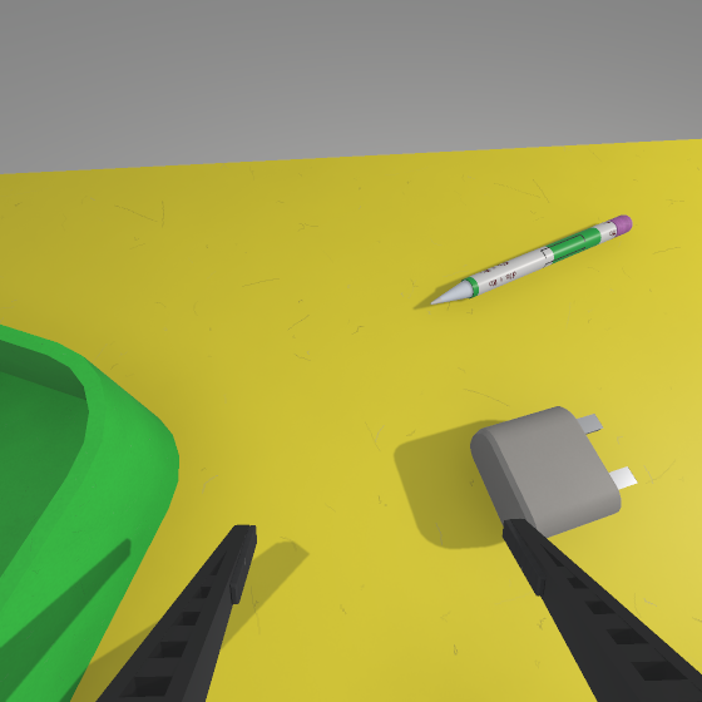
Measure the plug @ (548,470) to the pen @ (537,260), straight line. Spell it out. one hundred sixteen millimetres
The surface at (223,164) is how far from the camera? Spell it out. two hundred forty-six millimetres
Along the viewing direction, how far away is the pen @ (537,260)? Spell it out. two hundred two millimetres
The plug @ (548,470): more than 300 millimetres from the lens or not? nope
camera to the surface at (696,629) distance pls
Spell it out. one hundred thirty-four millimetres
